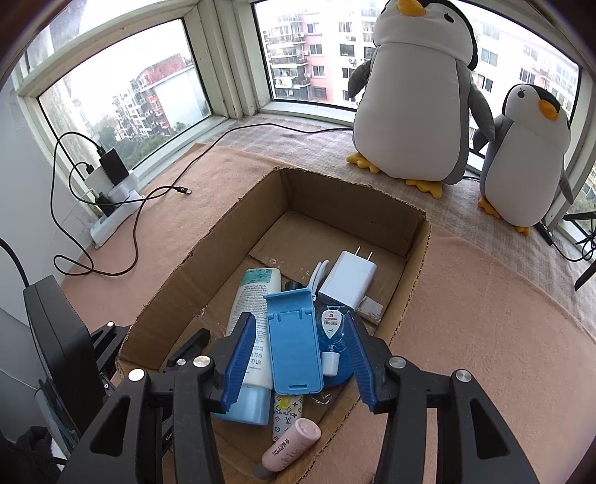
Work out how far the blue plastic phone stand seen at <294, 343> is from pixel <466, 286>. No need to be exact.
Answer:
19 centimeters.
Pixel <279, 220> is how far from the camera? No need to be exact.
Answer:
27 centimeters.
Please report the distance between the lens and the blue plastic phone stand seen at <294, 343>. No need to be exact.
Answer:
16 centimeters.
Has pixel <393, 381> got more than 16 centimeters of space between it and the camera? True or false?
Answer:
False.
depth of pixel <132, 346>
No need to be exact.
Answer:
15 centimeters.
Checking: how far is pixel <466, 286> from my camera right now? No need to be exact.
Answer:
20 centimeters.
